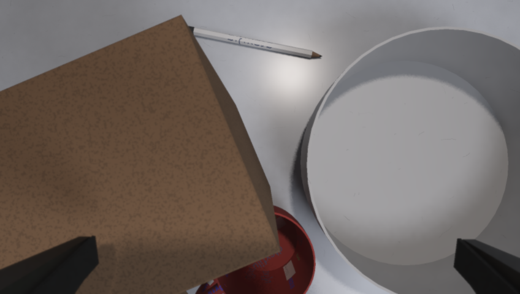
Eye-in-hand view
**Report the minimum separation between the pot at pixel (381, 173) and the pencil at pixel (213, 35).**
About 3.1cm

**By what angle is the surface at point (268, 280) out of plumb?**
About 7°

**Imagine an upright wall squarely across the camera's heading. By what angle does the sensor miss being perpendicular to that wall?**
About 1°

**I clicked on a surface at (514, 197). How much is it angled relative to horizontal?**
About 86°

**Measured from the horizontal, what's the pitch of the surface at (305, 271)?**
About 88°

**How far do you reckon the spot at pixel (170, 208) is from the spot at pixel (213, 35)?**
About 27.0cm

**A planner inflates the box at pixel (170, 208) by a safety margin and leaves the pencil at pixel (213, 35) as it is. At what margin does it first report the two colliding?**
About 6.2cm

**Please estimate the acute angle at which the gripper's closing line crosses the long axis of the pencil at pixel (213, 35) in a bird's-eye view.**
About 12°

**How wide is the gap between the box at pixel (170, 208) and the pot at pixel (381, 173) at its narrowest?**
About 3.0cm

